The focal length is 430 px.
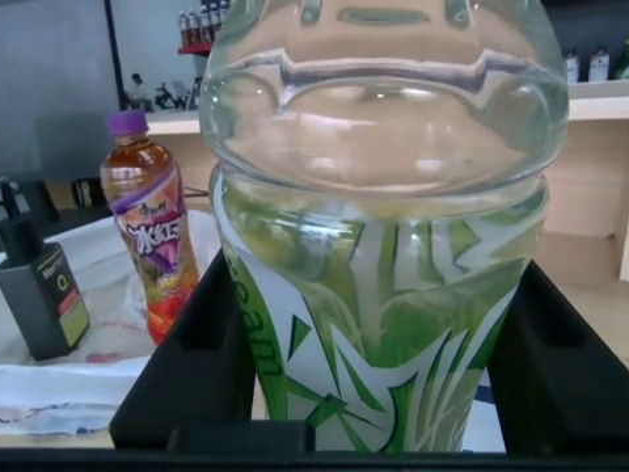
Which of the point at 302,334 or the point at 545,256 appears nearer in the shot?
the point at 302,334

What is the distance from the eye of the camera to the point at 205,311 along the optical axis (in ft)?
0.299

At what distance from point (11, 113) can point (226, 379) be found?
0.786 meters

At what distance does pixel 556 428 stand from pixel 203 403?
0.184 ft

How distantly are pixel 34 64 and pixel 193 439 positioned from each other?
0.765 m

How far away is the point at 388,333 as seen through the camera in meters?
0.075

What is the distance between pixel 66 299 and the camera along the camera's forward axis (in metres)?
0.427

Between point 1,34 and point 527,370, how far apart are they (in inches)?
32.55

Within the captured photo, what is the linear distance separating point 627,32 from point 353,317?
1.898 meters

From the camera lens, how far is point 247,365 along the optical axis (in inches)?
3.52

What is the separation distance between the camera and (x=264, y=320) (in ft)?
0.268

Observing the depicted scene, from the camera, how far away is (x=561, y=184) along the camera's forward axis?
0.471 metres

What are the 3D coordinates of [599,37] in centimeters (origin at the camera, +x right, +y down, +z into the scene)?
(103.5, -72.2, 147.9)

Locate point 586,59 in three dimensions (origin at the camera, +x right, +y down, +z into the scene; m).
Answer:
(1.017, -0.660, 1.527)

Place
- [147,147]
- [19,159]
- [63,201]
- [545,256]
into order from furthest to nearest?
[63,201]
[19,159]
[545,256]
[147,147]

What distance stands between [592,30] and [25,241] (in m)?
1.826

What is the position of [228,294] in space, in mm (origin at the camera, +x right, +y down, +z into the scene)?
(-19, 13, 94)

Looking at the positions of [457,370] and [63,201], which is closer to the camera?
[457,370]

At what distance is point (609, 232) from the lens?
460 millimetres

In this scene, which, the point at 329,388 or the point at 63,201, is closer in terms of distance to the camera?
the point at 329,388

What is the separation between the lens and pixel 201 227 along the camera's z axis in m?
0.451

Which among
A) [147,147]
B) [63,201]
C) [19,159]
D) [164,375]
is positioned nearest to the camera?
[164,375]

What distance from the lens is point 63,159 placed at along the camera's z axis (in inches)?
26.67
